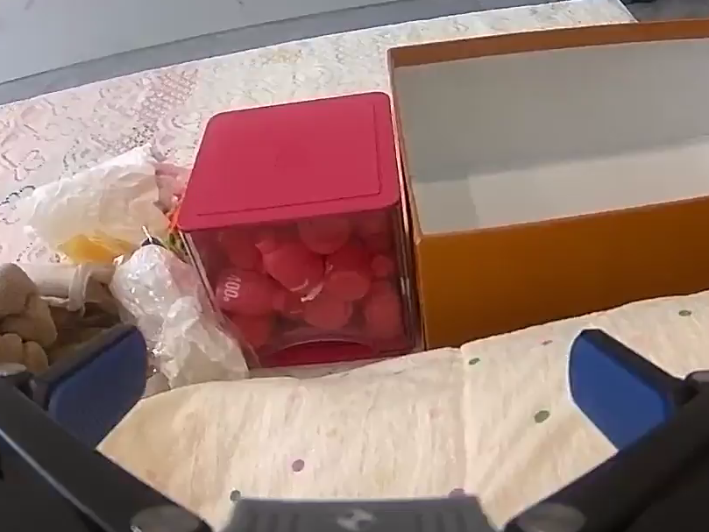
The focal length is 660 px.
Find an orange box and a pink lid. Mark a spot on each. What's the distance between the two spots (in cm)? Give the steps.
Orange box: pixel (587, 169), depth ≈ 50.2 cm
Pink lid: pixel (309, 158), depth ≈ 36.4 cm
Offset in the image plane ≈ 20.8 cm
Depth offset = 50.2 - 36.4 = 13.8 cm
Straight-line distance = sqrt(offset in the image plane^2 + depth offset^2) = sqrt(20.8^2 + 13.8^2) = 25.0 cm
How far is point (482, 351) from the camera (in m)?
0.254
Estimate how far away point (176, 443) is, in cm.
24.4
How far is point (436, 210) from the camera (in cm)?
49.0
